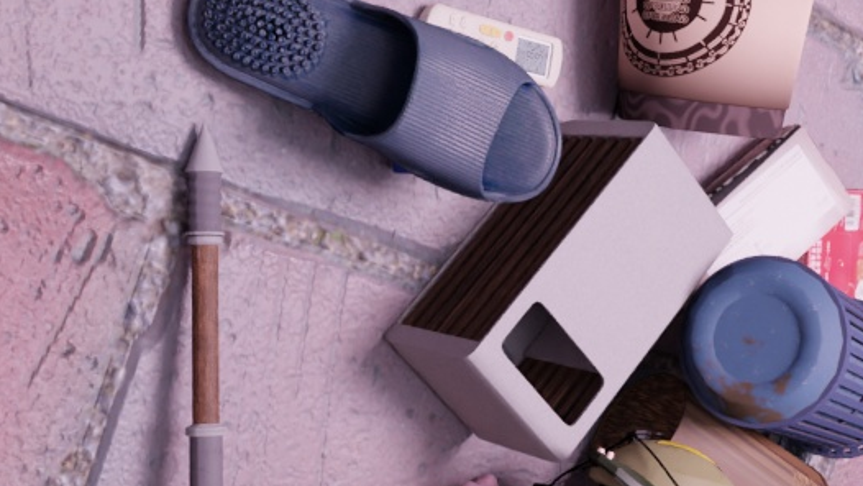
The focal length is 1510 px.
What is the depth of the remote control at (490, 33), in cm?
111.6
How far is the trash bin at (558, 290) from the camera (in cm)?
111.5
